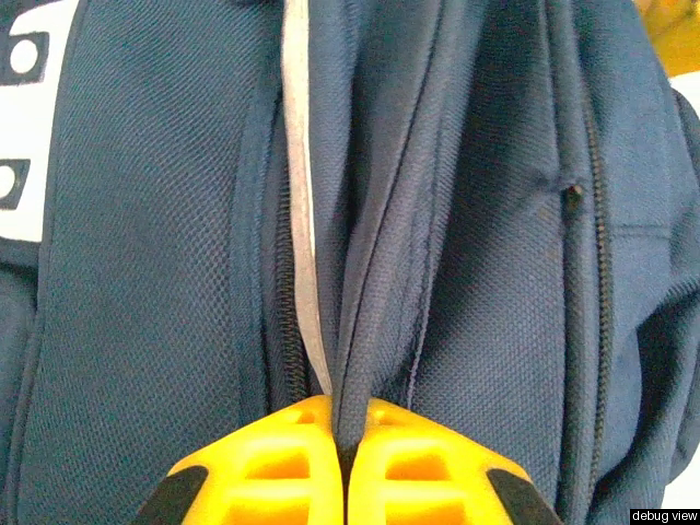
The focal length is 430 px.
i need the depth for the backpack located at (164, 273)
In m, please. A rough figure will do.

0.11 meters.

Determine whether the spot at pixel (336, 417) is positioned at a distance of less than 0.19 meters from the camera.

Yes.

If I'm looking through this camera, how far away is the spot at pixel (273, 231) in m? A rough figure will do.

0.11 meters.

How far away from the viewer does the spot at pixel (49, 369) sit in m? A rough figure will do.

0.12 meters.

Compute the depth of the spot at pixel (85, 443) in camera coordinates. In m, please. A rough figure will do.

0.12 meters.

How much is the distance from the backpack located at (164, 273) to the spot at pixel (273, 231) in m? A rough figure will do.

0.03 meters.

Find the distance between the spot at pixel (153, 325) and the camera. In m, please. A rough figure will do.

0.11 meters.

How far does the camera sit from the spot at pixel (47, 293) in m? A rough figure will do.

0.13 meters.

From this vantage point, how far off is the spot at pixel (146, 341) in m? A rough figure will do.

0.11 meters.

